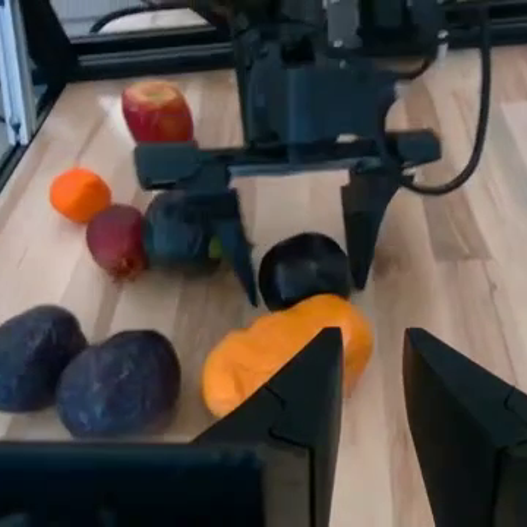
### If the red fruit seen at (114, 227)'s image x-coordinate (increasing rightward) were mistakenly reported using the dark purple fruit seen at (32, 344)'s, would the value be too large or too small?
too small

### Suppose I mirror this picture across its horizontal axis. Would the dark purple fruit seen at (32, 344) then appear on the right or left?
left

